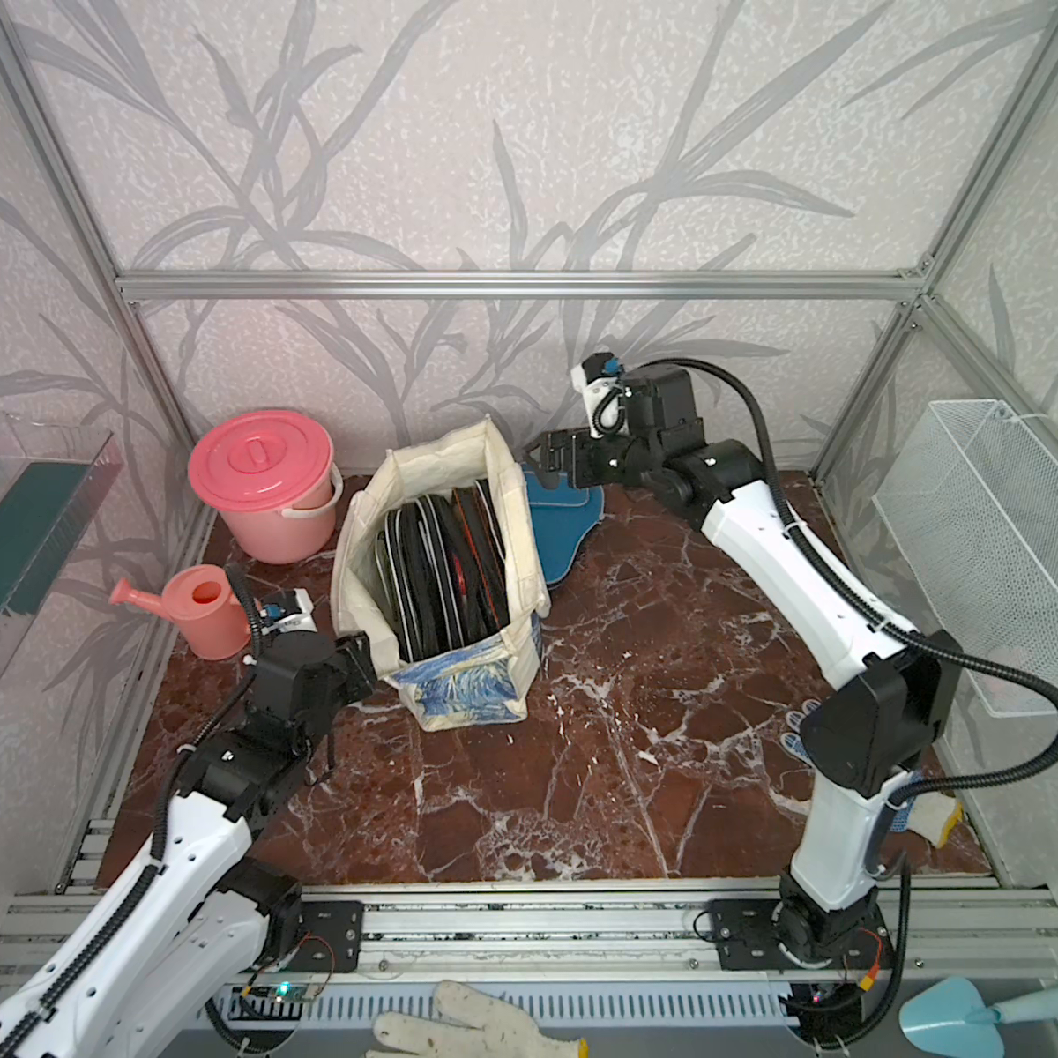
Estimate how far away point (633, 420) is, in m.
0.650
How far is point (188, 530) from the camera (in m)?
1.213
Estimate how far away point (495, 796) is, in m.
0.858
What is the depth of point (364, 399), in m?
1.146
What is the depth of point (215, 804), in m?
0.521
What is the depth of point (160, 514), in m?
1.136
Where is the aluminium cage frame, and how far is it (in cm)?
(193, 488), 96.4 cm
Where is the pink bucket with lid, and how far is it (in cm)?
(274, 479), 97.4 cm
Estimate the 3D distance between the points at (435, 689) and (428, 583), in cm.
14.7
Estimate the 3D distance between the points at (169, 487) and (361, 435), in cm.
34.6
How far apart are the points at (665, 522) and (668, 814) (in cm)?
50.8
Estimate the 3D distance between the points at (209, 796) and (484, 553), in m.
0.470
